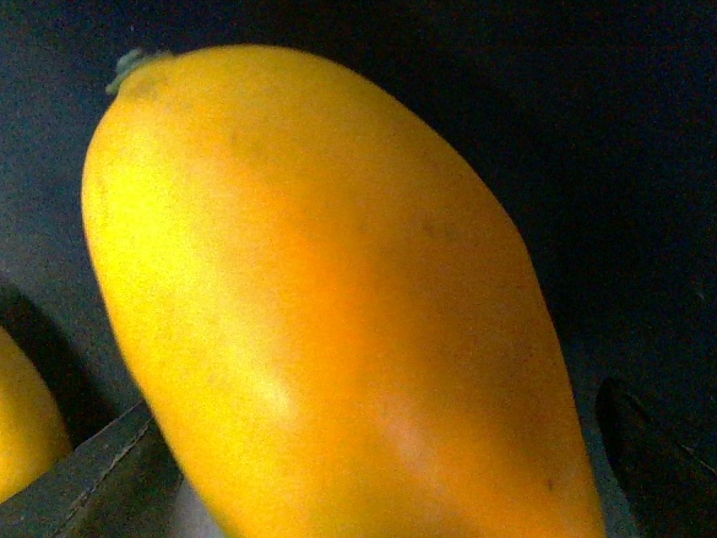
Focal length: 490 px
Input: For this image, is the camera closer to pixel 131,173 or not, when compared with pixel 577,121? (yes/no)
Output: Yes
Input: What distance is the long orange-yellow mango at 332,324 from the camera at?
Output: Approximately 5.7 centimeters
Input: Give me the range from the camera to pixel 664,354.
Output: Approximately 11.6 centimeters
